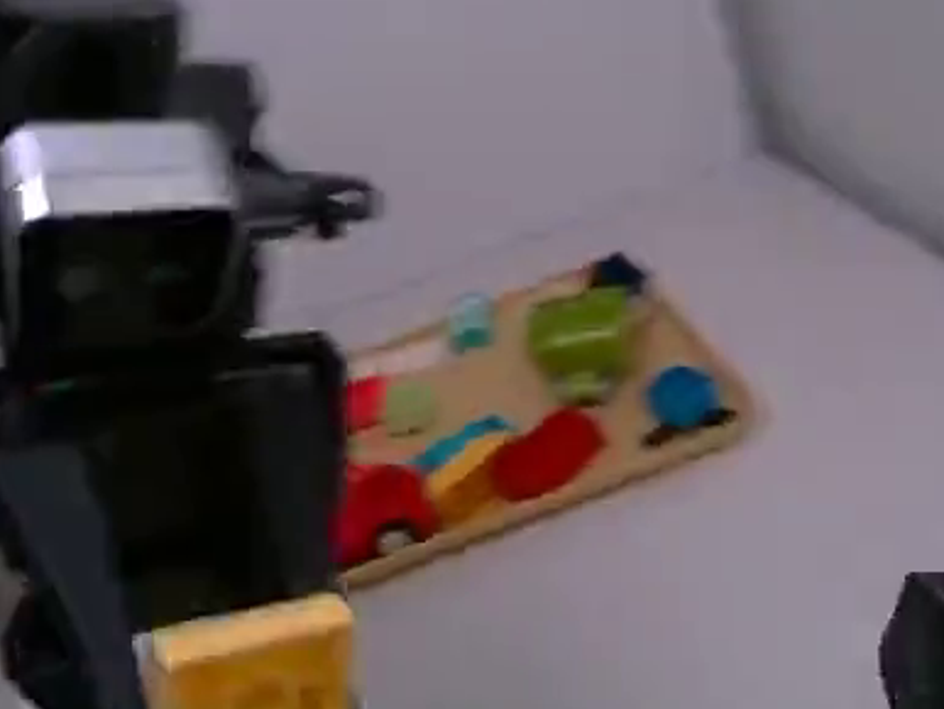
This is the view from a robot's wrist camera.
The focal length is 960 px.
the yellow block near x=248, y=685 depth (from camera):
6.0 inches
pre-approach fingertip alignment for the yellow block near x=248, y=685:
Left 1.2 inches and down 2.1 inches
